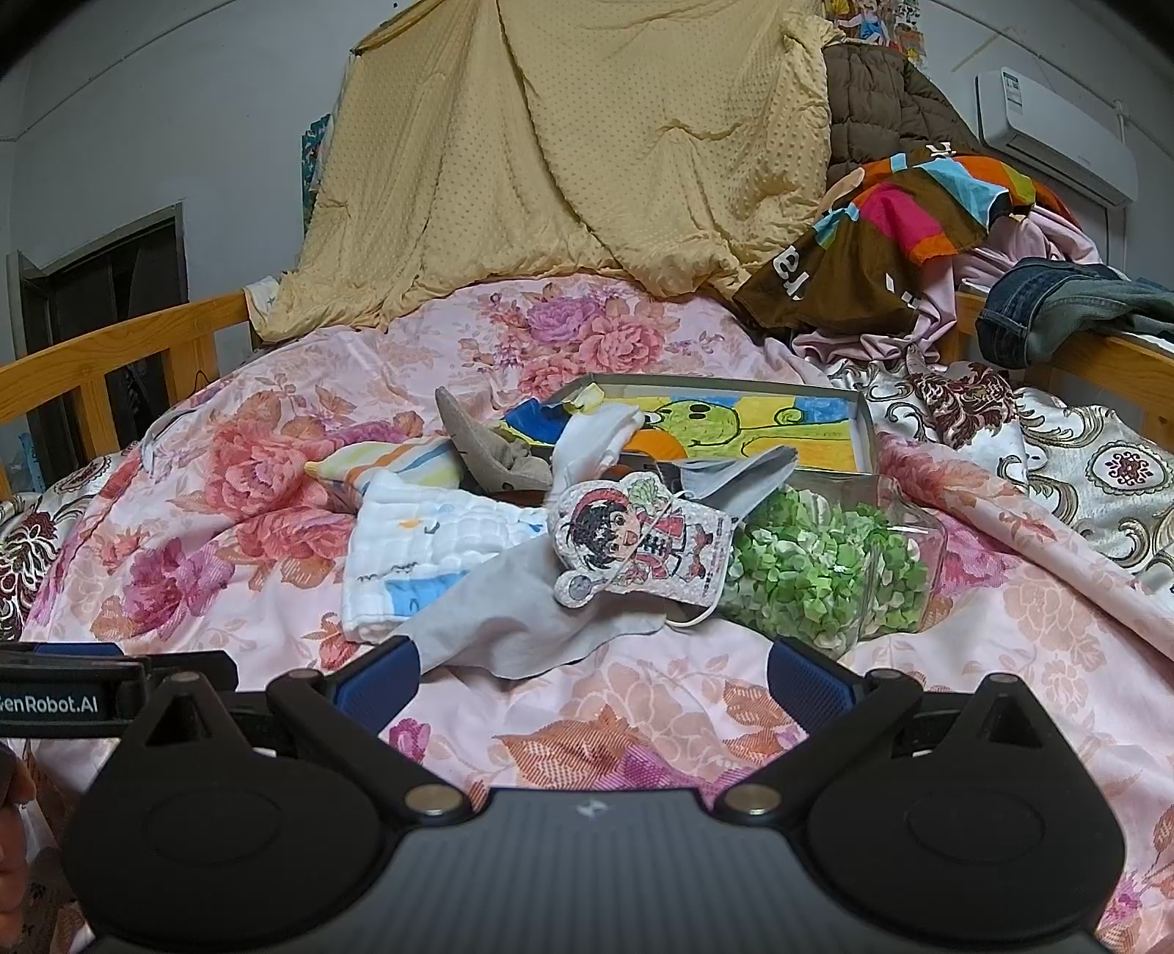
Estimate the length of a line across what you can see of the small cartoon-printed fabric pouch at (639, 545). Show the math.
Real size ≈ 6.2 cm
Edges: (633, 592), (650, 472)
Size in pixels = √((650 − 633)² + (592 − 472)²) = 121 px
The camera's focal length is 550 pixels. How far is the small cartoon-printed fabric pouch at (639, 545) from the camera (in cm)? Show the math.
Depth = focal length × real size ÷ size in pixels = 550 × 6.2 ÷ 121 = 28.2 cm
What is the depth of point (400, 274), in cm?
92.2
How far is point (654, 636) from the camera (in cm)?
27.8
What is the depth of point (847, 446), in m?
0.51
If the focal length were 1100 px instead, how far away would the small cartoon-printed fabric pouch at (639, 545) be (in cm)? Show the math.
Depth = focal length × real size ÷ size in pixels = 1100 × 6.2 ÷ 121 = 56.4 cm
